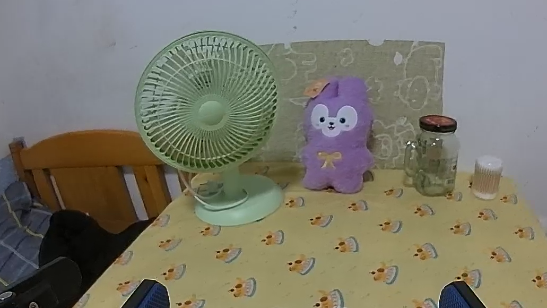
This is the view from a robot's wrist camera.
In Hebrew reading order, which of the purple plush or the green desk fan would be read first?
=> the purple plush
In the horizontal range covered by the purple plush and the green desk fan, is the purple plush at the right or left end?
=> right
